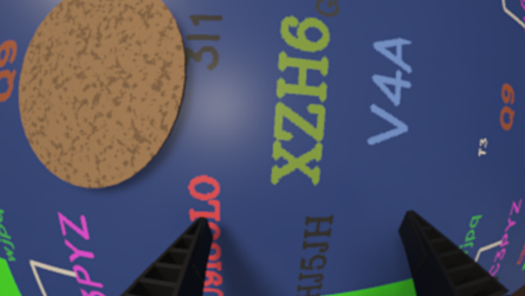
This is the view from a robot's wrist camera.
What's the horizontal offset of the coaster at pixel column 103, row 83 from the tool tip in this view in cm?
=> left 9.3 centimetres
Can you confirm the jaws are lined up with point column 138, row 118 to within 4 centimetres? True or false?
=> false
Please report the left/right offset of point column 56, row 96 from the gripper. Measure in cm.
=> left 12.3 centimetres
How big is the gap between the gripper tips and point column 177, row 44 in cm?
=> 9.9 centimetres
